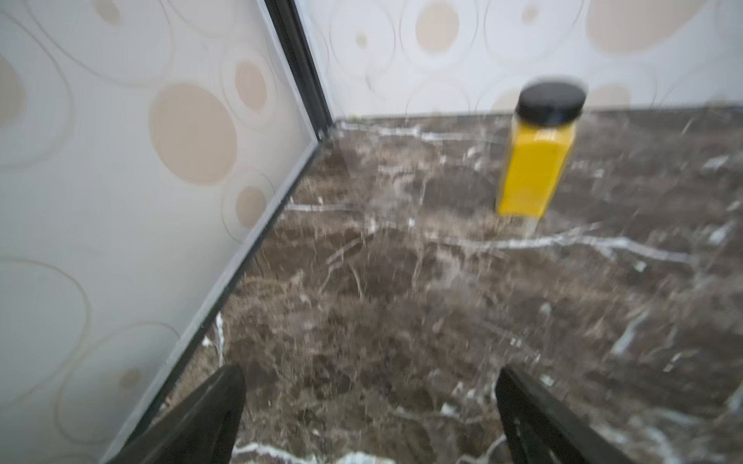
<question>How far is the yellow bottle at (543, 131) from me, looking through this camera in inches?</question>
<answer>~7.5 inches</answer>
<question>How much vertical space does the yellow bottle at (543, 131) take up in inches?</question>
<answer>~4.2 inches</answer>
